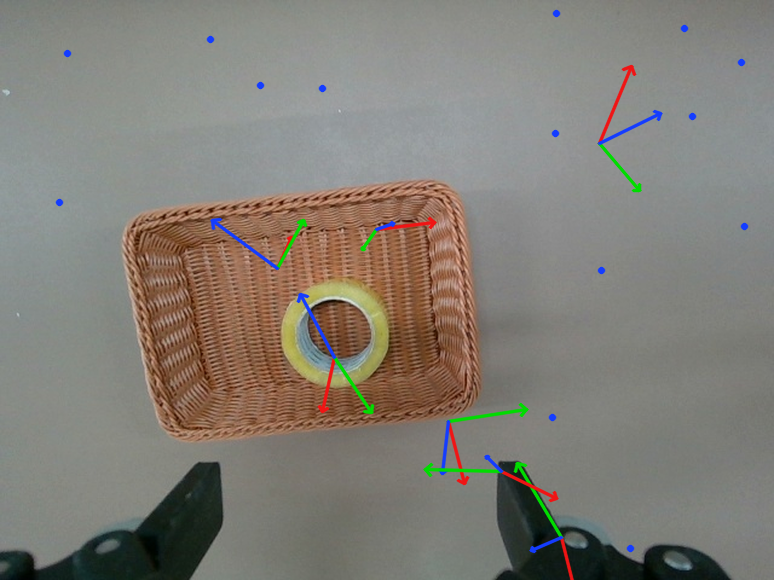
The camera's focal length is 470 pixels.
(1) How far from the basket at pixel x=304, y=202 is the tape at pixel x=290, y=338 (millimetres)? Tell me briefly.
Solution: It's about 139 millimeters.
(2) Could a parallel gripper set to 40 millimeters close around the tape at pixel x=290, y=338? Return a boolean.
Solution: False
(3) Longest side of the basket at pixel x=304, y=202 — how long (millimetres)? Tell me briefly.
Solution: About 342 millimeters, I think.
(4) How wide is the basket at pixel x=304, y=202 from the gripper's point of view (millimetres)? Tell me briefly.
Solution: My estimate is 239 millimeters.
